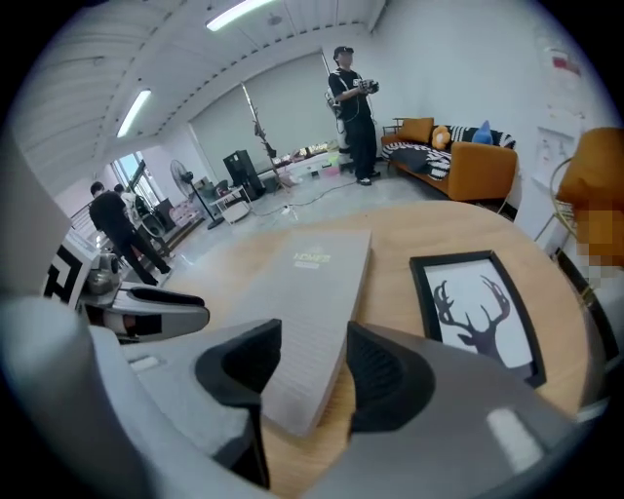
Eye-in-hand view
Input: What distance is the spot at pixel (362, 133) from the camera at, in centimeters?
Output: 147.8 centimeters
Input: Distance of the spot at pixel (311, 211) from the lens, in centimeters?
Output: 171.5 centimeters
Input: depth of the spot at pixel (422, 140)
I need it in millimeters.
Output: 1387 millimeters
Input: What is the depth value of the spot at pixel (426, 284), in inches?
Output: 6.7 inches
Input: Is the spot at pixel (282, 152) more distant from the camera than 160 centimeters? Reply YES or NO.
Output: YES
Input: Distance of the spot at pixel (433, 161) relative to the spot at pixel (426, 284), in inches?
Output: 52.0 inches
